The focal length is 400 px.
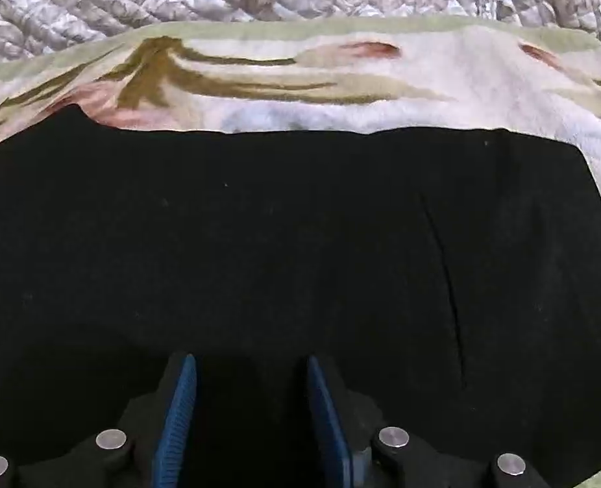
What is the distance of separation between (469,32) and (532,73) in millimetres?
87

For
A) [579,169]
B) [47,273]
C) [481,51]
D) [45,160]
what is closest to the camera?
[47,273]

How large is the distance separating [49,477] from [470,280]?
138 millimetres

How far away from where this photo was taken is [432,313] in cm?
12.6

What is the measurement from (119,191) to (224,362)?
0.104 metres

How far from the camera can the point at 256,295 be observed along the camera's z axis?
13.6 cm

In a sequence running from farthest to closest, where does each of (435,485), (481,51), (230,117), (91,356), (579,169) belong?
(481,51) → (230,117) → (579,169) → (91,356) → (435,485)

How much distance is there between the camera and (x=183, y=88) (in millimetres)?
290

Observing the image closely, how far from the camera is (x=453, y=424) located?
0.102 metres

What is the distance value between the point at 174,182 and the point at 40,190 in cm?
7.8

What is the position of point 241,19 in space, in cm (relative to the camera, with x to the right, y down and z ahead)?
(-6.4, -27.3, 42.7)

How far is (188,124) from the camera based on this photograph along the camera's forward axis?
0.248 metres

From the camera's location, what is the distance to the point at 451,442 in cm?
9.9

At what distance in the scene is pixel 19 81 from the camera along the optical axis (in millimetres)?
349

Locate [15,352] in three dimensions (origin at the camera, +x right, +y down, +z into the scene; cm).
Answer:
(-10.9, 4.1, 12.1)

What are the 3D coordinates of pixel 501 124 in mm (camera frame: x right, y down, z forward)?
(141, -82, 244)

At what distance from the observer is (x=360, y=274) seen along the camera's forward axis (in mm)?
139

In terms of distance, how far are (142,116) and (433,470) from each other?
0.898 ft

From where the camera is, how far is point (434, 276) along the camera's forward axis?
0.135 metres

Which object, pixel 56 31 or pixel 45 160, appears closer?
pixel 45 160

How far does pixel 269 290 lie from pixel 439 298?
0.058m

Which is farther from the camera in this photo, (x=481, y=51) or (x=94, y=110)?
(x=481, y=51)
